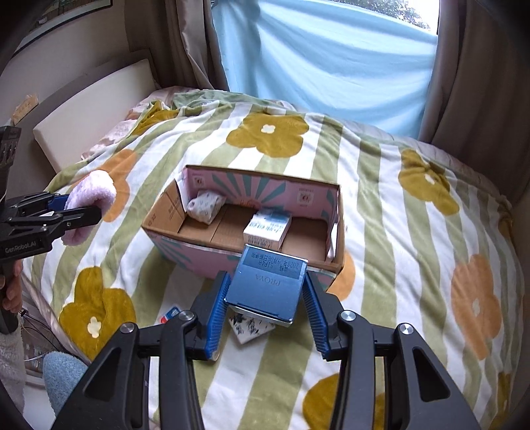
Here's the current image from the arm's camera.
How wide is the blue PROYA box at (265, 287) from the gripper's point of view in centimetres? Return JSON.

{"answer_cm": 3.6}

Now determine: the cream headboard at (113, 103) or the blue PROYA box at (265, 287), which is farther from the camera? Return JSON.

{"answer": "cream headboard"}

